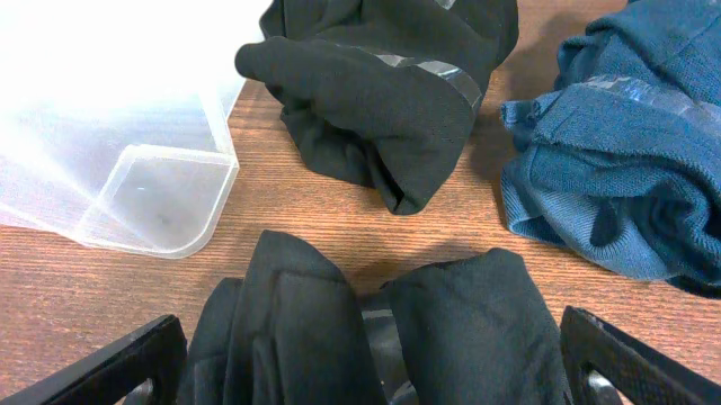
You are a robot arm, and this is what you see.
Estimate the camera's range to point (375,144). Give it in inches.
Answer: approx. 7.3 in
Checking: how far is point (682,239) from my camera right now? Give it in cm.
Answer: approx. 15.7 cm
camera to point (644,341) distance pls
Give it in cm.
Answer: approx. 18.0 cm
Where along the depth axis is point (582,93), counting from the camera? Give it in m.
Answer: approx. 0.180 m
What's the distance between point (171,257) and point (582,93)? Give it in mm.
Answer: approx. 237 mm
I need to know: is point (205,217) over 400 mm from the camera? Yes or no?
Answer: no
